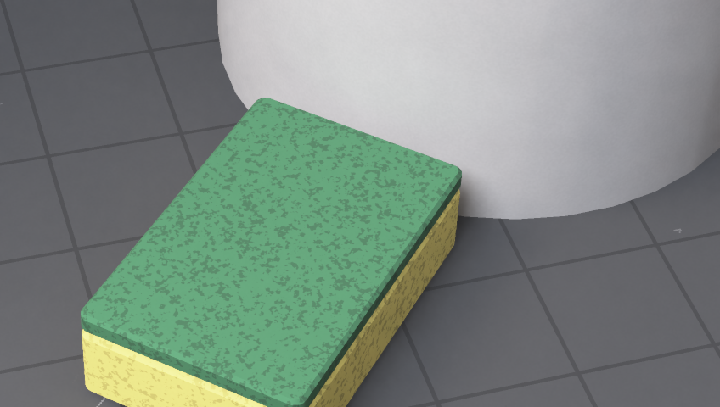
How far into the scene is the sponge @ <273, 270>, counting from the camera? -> From where the picture was taken, the sponge @ <273, 270> is about 52.2 centimeters away.
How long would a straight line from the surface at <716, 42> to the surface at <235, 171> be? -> The direct distance between the surface at <716, 42> and the surface at <235, 171> works out to 13.4 centimeters.
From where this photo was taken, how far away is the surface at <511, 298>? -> By my estimate, the surface at <511, 298> is 55.8 centimeters from the camera.
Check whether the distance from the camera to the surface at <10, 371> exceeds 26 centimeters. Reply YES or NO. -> YES.
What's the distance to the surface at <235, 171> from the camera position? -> The surface at <235, 171> has a depth from the camera of 54.7 centimeters.
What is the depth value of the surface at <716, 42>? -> By my estimate, the surface at <716, 42> is 56.2 centimeters from the camera.
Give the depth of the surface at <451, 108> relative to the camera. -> Looking through the camera, the surface at <451, 108> is about 55.3 centimeters away.
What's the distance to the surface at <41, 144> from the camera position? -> The estimated depth of the surface at <41, 144> from the camera is 59.4 centimeters.
